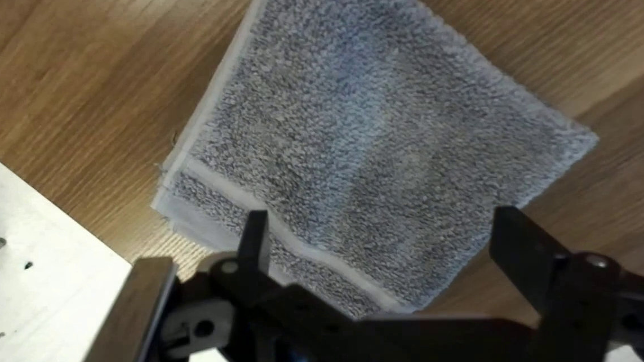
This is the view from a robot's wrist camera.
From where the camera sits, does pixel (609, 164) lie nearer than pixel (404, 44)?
no
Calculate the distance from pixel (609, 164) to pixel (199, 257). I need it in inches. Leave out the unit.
9.4
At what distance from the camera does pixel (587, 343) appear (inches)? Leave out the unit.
3.2
